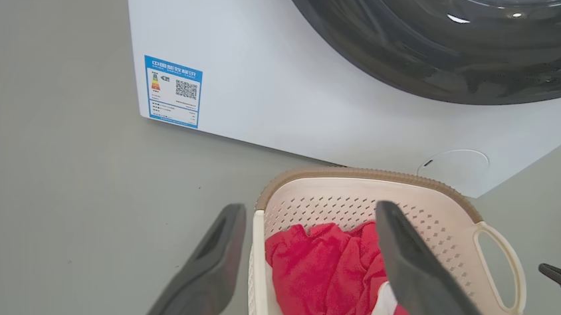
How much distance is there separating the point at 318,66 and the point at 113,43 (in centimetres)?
37.4

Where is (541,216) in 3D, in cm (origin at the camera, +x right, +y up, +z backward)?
(60.2, -13.5, -68.5)

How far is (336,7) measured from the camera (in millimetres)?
326

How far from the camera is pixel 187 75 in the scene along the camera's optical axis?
16.67 inches

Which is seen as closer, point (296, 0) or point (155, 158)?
point (296, 0)

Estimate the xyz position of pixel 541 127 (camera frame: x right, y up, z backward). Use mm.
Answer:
(381, 45, -444)

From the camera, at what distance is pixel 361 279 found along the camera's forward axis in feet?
1.40

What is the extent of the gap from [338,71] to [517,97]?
0.21 meters

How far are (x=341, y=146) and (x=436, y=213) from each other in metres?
0.17

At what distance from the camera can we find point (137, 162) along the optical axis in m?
0.47

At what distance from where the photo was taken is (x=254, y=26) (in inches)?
14.42

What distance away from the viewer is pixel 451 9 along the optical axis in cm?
30.0

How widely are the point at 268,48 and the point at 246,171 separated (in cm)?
19.6

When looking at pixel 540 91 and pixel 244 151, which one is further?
pixel 244 151

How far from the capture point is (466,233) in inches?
16.76

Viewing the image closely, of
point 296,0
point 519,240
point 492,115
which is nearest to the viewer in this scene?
point 296,0

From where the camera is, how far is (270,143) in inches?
20.30

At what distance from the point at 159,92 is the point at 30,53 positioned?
0.779ft

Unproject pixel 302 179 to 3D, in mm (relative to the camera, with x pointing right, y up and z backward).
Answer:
(27, -27, -398)

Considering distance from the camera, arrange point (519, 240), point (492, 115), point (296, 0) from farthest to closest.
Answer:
1. point (519, 240)
2. point (492, 115)
3. point (296, 0)

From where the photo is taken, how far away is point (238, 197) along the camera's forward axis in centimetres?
48.3
